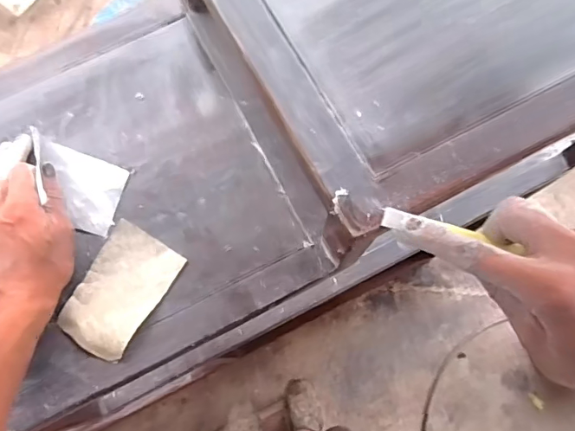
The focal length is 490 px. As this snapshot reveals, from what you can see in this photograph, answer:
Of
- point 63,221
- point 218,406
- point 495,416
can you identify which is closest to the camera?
point 63,221

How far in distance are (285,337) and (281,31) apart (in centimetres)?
134.8

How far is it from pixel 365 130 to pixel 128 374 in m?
0.282

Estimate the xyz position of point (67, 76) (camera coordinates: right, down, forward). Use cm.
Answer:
(-22.6, -14.3, 49.2)

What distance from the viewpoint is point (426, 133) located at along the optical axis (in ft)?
1.163

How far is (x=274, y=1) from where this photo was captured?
38.6 cm

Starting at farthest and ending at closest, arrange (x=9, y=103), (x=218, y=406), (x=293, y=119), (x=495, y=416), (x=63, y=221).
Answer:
1. (x=495, y=416)
2. (x=218, y=406)
3. (x=9, y=103)
4. (x=63, y=221)
5. (x=293, y=119)

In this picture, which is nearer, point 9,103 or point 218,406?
point 9,103

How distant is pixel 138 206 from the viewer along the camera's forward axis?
455 millimetres

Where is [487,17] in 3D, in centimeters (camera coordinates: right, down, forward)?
(15.2, -15.1, 38.6)

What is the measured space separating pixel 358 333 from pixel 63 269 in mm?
1379

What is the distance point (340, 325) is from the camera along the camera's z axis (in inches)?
65.71

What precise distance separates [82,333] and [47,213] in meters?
0.108

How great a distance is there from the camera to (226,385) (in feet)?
5.201

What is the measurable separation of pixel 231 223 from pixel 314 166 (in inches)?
5.50

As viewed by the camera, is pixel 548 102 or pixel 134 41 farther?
pixel 134 41

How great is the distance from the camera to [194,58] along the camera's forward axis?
495mm

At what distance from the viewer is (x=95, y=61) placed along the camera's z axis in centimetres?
49.7

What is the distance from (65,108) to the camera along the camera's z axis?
0.480 metres

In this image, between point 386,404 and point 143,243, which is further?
point 386,404

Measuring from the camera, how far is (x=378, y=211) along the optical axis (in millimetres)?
339

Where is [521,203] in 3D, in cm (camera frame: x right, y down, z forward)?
(13.7, -0.7, 29.8)

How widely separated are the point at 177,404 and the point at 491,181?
1200mm
